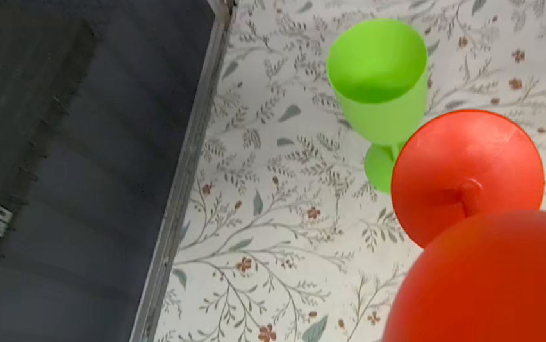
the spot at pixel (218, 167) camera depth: 0.556 m
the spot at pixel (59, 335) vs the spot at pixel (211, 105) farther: the spot at pixel (211, 105)
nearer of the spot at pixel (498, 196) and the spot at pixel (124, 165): the spot at pixel (498, 196)
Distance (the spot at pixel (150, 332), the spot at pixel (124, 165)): 0.176 m
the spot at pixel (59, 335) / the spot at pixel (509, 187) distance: 0.440 m
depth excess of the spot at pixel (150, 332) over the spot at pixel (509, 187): 0.315 m
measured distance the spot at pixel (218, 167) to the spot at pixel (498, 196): 0.405 m
